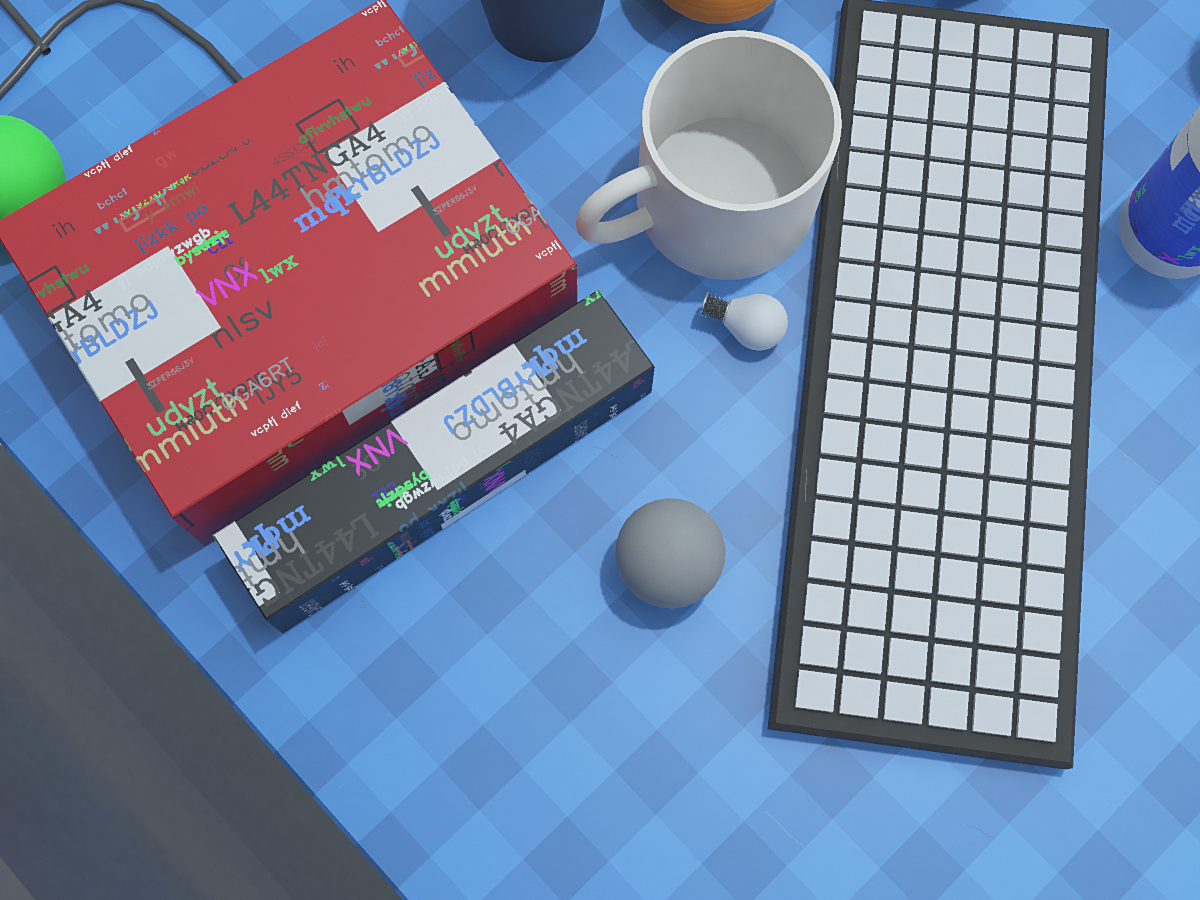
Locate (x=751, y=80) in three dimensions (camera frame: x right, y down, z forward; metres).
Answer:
(0.070, -0.171, 0.706)

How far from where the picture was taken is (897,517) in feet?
2.23

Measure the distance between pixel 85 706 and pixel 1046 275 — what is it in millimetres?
487

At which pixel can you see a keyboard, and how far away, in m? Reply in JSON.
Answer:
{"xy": [947, 390], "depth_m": 0.695}

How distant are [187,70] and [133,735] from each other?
328 millimetres

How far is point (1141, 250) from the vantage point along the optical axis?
2.352 ft

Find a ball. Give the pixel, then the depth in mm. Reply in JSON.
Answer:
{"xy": [670, 553], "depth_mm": 640}

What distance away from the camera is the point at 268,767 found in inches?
43.84

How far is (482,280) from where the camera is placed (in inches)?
25.97

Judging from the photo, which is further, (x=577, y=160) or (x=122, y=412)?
(x=577, y=160)

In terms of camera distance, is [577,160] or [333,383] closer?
[333,383]

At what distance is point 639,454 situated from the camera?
0.70m

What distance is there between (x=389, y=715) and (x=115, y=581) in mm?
614

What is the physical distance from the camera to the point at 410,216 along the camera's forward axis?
668 mm

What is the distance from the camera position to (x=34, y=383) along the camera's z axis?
0.71m

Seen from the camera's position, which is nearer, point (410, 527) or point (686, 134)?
point (410, 527)

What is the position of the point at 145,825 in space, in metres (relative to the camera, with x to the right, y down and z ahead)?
(-0.184, 0.152, 0.619)

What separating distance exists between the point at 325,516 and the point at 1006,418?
305 millimetres

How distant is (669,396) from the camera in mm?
708
